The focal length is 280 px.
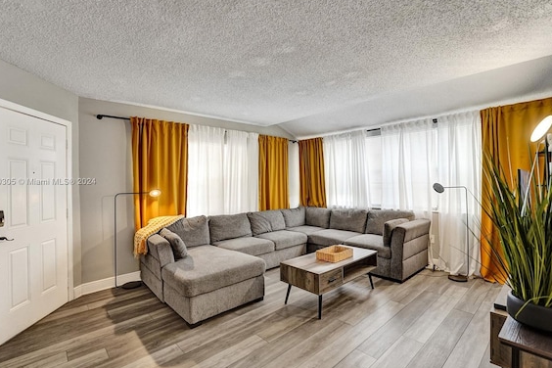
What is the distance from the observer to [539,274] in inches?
45.8

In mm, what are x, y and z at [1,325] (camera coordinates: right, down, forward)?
(-2286, 1179, 2378)

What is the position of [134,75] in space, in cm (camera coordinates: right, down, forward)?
(-142, -109, 281)

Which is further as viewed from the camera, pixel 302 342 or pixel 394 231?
pixel 394 231

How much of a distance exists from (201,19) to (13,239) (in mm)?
2516

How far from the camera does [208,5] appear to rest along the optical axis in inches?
66.5

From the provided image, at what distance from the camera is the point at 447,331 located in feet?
7.82

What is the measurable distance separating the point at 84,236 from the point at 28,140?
1.29 metres

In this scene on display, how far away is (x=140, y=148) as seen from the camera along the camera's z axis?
3805mm

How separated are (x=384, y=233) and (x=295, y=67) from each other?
8.17 feet

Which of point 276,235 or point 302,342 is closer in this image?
point 302,342

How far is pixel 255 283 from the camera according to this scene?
10.0 feet

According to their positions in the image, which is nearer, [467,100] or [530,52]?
[530,52]

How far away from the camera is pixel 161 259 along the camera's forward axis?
3005mm

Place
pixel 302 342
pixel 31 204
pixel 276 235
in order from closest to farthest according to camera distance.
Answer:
pixel 302 342, pixel 31 204, pixel 276 235

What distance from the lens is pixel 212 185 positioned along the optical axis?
15.0 feet

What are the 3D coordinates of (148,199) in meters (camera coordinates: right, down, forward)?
(-1.75, 0.21, 3.86)

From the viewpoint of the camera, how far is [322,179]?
5.57 m

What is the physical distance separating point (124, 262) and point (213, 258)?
4.77 ft

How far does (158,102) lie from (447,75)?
3.50m

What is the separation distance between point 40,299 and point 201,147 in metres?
2.62

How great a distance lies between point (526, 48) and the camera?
2.24 meters

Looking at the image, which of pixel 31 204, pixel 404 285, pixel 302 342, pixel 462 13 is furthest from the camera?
pixel 404 285
